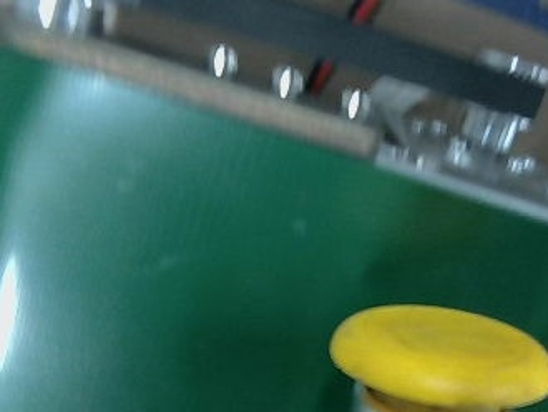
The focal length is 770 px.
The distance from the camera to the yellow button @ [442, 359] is 14 cm.
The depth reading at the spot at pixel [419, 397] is 13 cm.
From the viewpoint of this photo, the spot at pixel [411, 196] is 16 cm away.
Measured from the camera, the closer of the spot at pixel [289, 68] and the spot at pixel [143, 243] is the spot at pixel [143, 243].
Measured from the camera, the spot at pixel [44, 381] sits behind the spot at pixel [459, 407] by 4 cm.
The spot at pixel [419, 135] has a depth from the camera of 19 cm.
